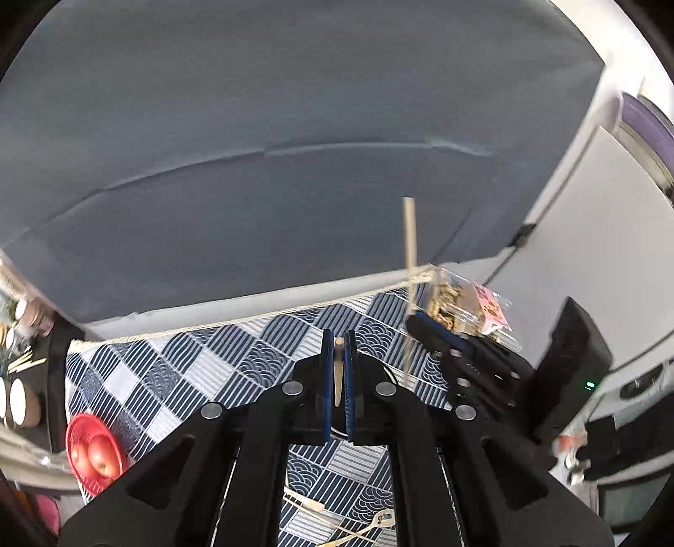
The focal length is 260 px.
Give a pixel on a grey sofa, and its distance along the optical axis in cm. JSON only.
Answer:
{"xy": [295, 147], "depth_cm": 25.7}

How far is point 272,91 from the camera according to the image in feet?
0.644

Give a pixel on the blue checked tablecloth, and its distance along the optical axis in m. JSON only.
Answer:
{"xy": [202, 370], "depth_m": 0.406}

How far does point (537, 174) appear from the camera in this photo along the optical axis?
376mm

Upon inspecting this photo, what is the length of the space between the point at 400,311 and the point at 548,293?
46.0 centimetres

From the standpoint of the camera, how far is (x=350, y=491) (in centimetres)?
31.6

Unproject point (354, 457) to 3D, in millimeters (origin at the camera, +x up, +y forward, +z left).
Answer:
(-305, 352, -31)

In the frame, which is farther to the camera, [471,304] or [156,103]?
[471,304]

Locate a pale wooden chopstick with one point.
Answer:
[338, 375]

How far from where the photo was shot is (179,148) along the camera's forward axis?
21.2cm

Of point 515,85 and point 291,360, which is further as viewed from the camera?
point 291,360

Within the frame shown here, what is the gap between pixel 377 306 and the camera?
0.511 meters

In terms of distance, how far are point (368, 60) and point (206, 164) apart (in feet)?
0.660

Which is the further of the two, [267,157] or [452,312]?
[452,312]

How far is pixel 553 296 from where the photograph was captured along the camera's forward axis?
0.521 metres

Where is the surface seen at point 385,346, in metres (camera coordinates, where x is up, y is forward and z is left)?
(-0.136, 0.470, -0.093)

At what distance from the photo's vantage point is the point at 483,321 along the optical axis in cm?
36.8

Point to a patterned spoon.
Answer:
(381,519)

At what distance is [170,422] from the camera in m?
0.339

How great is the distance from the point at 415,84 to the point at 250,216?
26.0 cm

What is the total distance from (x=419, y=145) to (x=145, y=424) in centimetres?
64.0
